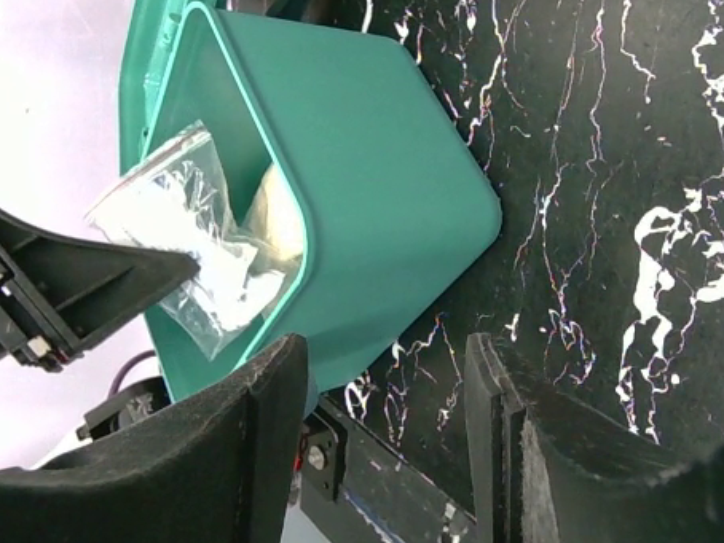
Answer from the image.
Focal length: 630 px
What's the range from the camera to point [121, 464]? Around 7.3 cm.
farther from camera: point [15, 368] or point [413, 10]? Point [15, 368].
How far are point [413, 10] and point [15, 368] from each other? Around 60.1 cm.
